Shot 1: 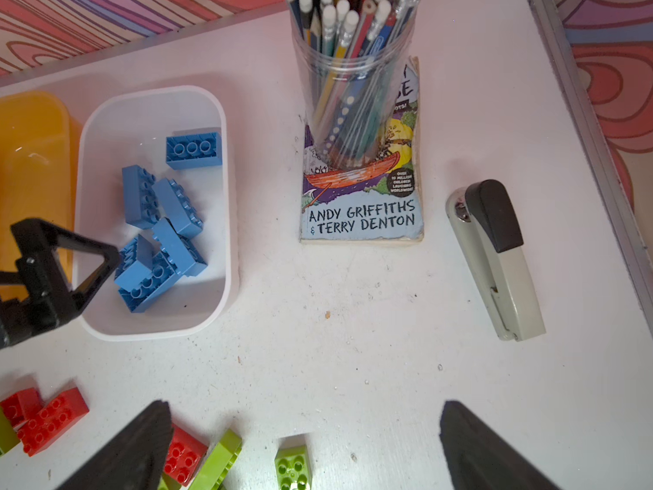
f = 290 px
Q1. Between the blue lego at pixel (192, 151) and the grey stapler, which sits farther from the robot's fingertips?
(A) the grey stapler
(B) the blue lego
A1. (B)

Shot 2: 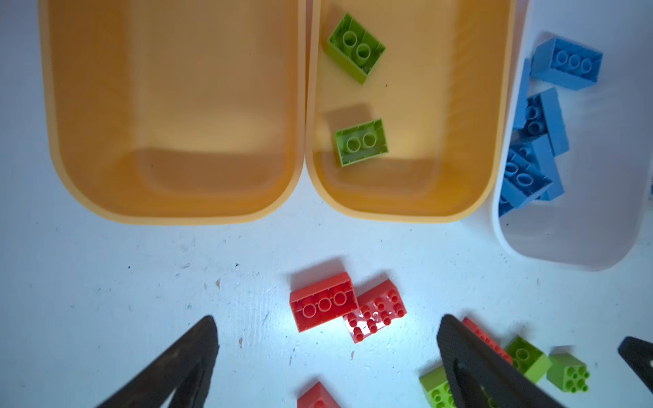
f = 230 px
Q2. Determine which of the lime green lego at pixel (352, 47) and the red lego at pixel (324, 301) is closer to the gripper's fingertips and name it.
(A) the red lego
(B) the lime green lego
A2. (A)

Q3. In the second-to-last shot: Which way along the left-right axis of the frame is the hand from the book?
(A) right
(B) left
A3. (B)

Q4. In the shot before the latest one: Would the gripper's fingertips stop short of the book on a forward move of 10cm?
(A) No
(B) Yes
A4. (B)

